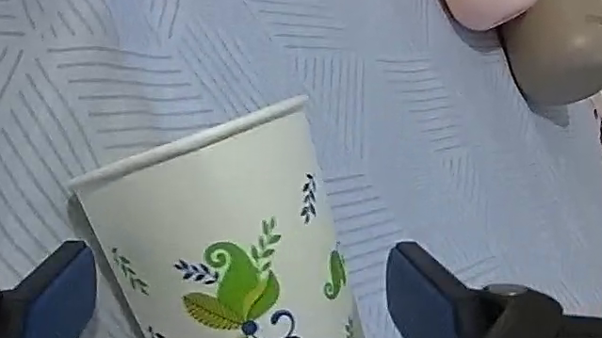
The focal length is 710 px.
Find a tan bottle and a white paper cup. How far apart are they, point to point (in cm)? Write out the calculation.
Tan bottle: at (560, 48), depth ≈ 38.8 cm
White paper cup: at (215, 226), depth ≈ 14.4 cm
Offset across the image ≈ 20.5 cm
Depth offset = 38.8 − 14.4 = 24.4 cm
Distance = √(offset across the image² + depth offset²) = √(20.5² + 24.4²) = 31.9 cm
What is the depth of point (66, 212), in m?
0.187
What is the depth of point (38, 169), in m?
0.186
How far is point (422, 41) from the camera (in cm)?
36.2
